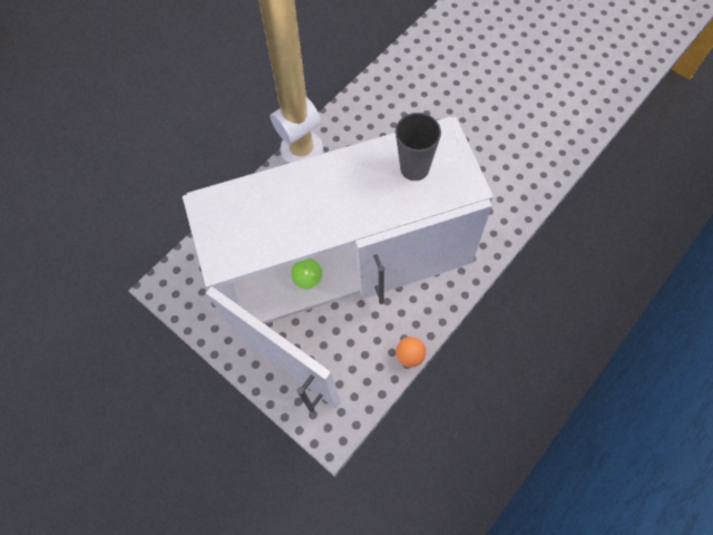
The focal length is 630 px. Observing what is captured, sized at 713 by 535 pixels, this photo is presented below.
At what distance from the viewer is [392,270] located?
3.750 ft

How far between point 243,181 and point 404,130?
28.3 cm

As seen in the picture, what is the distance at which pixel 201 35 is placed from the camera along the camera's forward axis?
2437mm

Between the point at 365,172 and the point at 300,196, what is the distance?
0.388ft

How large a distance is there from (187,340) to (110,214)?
1106mm

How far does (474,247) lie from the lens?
117.6 centimetres

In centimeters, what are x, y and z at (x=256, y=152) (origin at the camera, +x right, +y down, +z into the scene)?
(-35.0, -40.6, 222.5)

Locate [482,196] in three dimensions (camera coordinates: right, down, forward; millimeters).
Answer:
(210, -118, 1033)

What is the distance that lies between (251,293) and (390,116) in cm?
50.7

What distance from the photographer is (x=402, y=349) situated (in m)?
1.138

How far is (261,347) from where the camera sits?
1107 millimetres

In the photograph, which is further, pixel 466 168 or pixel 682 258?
pixel 682 258

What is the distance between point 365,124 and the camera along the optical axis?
4.565 feet

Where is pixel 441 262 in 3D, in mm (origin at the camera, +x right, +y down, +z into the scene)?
(163, -10, 1189)

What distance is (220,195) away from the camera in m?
1.052

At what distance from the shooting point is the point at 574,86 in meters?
1.413

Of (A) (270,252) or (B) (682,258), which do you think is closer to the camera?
(A) (270,252)

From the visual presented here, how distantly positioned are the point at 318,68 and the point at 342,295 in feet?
4.577

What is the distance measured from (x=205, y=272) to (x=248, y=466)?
3.263 feet

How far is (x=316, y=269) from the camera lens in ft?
3.912
